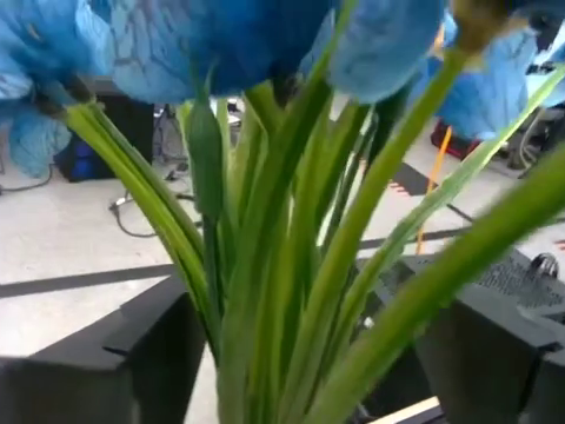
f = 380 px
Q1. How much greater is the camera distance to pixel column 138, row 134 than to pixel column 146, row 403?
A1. 6.4 feet.

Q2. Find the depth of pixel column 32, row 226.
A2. 5.2 feet.

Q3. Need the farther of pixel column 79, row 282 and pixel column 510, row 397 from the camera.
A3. Pixel column 79, row 282.

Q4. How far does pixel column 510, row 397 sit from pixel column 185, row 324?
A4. 0.2 feet.

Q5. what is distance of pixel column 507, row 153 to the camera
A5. 12.6 feet.

